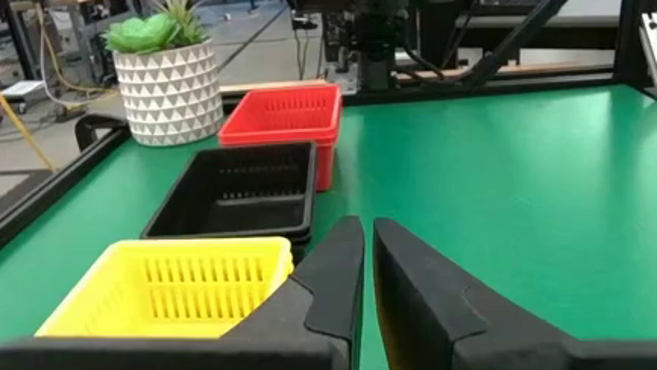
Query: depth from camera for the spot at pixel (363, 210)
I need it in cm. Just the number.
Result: 46.3
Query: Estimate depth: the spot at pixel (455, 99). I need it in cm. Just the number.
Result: 72.8
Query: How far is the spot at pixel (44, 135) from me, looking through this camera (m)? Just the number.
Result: 3.307
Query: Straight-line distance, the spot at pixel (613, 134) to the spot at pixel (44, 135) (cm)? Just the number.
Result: 357.7
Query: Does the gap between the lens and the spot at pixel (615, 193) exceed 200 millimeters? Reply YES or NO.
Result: YES
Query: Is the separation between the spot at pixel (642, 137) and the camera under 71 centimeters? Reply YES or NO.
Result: YES
